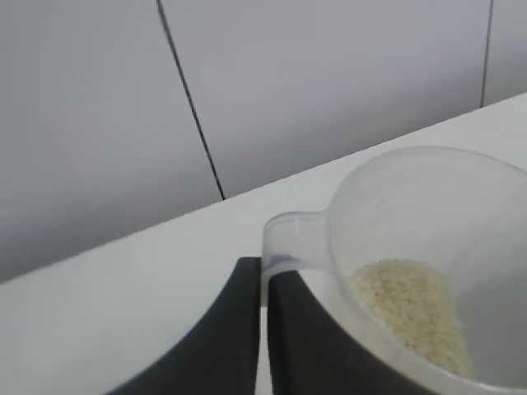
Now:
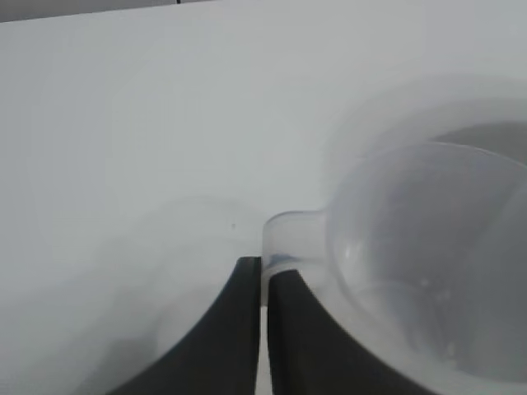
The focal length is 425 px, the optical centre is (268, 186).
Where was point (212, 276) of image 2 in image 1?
out of view
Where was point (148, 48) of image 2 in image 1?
[209, 253]
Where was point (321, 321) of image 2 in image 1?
on the gripper
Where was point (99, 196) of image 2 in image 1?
out of view
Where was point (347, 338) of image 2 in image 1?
on the gripper
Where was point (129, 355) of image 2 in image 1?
out of view
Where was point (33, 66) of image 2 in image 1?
[126, 285]
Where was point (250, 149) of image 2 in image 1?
hidden
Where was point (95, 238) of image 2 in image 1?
out of view
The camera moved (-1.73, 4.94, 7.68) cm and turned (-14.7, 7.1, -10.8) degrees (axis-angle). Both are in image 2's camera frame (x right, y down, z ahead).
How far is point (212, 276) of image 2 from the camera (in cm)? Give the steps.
Match in image 1: out of view, so can't triangulate
Depth ~ 20.1 cm
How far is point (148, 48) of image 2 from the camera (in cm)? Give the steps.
Match in image 1: (209, 253)
Lens distortion: small
Corrected for the turn = (209, 253) rotated by (14.7, -7.1, 10.8) degrees = (153, 126)
Shift in y = 126 - 48 = 78 px
Pixels from centre = 126 - 186 = -60 px
Depth = (focal length * move down - pixels from centre * move ahead) / shift = (425 * 4.94 - (-60) * 7.68) / 78 = (2099.5 - (-460.8)) / 78 = 2560.3 / 78 = 32.8 cm
